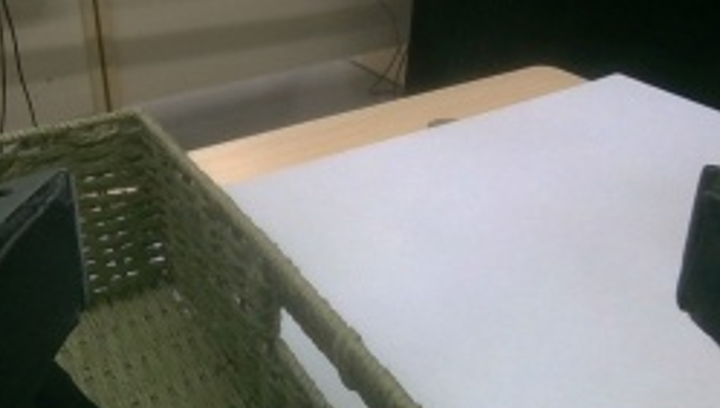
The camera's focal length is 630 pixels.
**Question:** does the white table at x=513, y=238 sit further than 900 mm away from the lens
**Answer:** No

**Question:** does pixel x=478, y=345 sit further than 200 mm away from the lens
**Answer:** Yes

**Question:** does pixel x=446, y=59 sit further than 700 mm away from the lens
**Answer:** Yes

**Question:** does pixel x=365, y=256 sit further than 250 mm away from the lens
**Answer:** Yes

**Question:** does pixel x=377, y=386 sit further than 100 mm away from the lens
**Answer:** Yes

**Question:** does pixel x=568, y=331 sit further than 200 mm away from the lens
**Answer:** Yes

